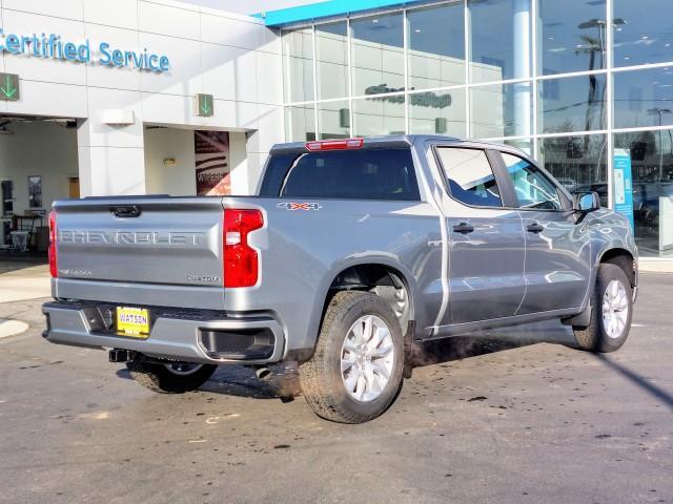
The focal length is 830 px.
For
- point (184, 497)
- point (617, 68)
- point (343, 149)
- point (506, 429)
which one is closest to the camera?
point (184, 497)

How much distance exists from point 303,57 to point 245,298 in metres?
18.5

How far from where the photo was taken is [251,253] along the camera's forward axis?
15.3 ft

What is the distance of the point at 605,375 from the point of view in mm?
6797

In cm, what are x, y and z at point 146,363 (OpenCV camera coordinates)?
(-137, 81, 597)

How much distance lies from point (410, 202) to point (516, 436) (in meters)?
1.77

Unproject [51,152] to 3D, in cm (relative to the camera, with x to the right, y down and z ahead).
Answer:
(-972, -338, 2822)

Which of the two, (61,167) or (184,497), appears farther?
(61,167)

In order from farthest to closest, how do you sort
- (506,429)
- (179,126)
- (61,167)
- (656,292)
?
(61,167), (179,126), (656,292), (506,429)

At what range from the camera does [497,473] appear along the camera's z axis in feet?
14.4

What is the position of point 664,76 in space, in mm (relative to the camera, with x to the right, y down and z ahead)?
(6609, -3554, 16719)

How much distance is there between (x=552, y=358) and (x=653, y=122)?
10892mm

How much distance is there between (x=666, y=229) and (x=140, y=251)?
14.7 m

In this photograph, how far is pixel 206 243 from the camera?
4684 millimetres

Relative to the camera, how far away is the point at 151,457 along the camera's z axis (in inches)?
190

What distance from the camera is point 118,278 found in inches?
205

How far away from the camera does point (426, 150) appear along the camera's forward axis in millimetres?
6160

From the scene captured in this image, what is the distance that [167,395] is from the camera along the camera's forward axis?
6359mm

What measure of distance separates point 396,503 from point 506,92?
16.0 m

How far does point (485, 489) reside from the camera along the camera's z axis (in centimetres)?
414

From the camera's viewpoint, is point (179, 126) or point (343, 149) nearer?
point (343, 149)

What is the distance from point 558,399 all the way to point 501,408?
0.54 metres

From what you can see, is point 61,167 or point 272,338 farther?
point 61,167
